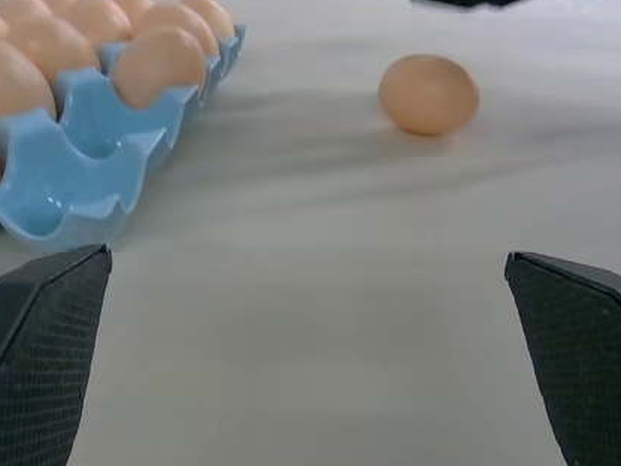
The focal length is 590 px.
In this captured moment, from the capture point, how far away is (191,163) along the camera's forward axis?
0.25 meters

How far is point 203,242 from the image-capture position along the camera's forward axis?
0.20m

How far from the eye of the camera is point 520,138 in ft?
0.96

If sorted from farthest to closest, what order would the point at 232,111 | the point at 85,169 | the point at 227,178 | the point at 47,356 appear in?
the point at 232,111 → the point at 227,178 → the point at 85,169 → the point at 47,356

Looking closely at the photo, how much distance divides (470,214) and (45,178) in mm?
153

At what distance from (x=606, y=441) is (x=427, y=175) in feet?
0.60

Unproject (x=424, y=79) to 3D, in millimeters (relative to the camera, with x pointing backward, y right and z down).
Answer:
(-266, 50, -68)

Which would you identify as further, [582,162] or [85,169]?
[582,162]

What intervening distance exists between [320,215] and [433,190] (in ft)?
0.17

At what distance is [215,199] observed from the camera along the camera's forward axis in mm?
224

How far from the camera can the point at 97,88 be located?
223 mm

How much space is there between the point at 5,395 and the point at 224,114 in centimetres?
24.9

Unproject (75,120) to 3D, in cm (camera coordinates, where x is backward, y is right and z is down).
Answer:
(-21.4, -8.8, -4.2)

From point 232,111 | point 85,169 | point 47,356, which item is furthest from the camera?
point 232,111

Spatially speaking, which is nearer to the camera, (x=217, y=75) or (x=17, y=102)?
(x=17, y=102)

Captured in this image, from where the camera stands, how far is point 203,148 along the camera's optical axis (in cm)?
26.3

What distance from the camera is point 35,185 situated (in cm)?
18.3

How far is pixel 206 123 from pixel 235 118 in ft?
0.05

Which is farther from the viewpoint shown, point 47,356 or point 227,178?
point 227,178

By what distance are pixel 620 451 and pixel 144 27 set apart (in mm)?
271

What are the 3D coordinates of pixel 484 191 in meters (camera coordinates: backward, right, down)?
(-0.245, 0.070, -0.017)

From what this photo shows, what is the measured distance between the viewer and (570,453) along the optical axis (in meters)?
0.09

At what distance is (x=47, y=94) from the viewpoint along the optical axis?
0.21 meters
